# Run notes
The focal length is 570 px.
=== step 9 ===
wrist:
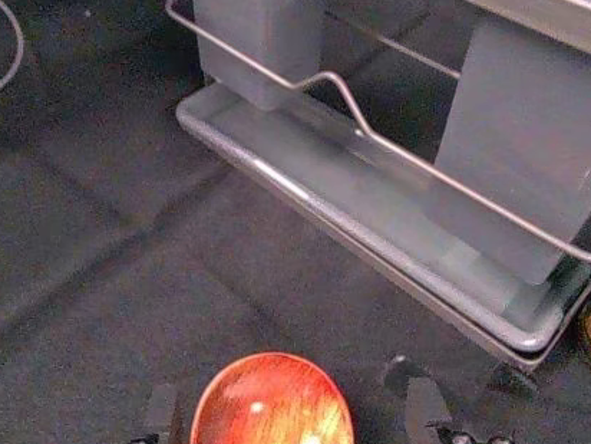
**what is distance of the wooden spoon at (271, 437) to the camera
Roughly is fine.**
about 23 centimeters

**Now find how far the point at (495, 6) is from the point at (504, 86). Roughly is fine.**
about 3 centimeters

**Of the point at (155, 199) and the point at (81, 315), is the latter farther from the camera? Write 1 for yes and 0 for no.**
0

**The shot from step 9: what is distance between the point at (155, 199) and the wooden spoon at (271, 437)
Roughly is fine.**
about 15 centimeters

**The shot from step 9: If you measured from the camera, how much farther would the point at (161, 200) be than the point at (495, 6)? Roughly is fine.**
about 15 centimeters

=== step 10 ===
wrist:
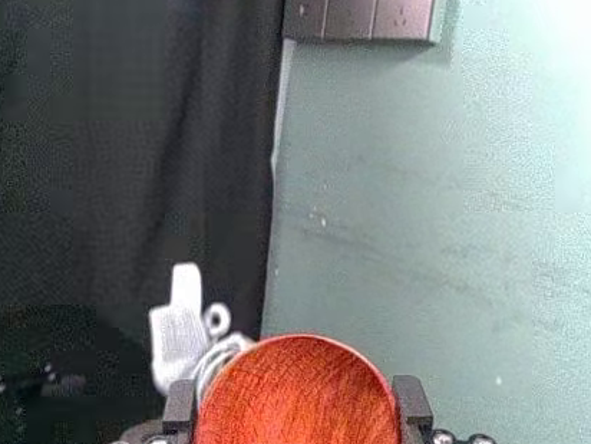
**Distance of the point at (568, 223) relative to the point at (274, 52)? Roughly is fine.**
about 50 centimeters

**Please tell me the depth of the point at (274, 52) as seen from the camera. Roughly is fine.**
about 91 centimeters

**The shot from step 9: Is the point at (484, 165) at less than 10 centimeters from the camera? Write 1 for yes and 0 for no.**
0

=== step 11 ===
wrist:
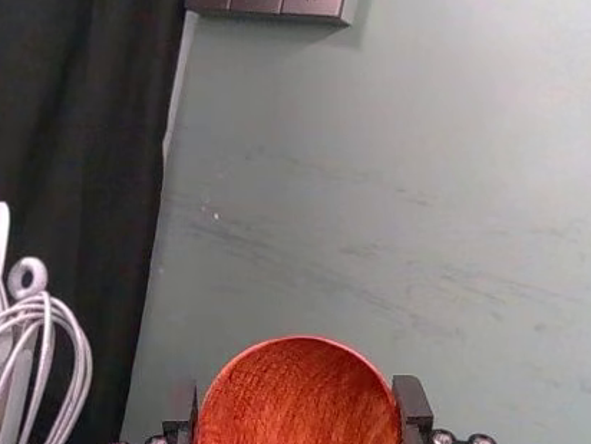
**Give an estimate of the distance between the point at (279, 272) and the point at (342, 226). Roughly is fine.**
about 12 centimeters

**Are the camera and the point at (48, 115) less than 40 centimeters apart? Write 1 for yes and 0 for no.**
0

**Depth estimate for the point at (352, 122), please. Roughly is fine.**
about 72 centimeters

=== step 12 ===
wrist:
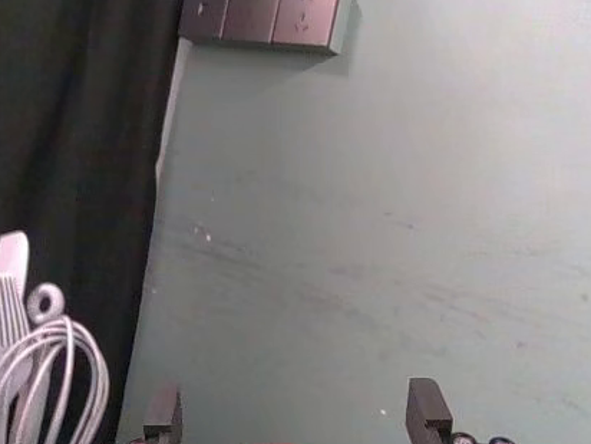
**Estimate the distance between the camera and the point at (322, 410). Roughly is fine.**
about 76 centimeters

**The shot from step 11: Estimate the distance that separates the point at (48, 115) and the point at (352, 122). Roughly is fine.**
about 42 centimeters

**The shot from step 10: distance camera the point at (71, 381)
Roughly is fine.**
about 46 centimeters

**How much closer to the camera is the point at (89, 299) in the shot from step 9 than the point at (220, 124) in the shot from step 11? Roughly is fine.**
55 centimeters

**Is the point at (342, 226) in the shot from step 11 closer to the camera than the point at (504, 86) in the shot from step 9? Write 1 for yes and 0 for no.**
0

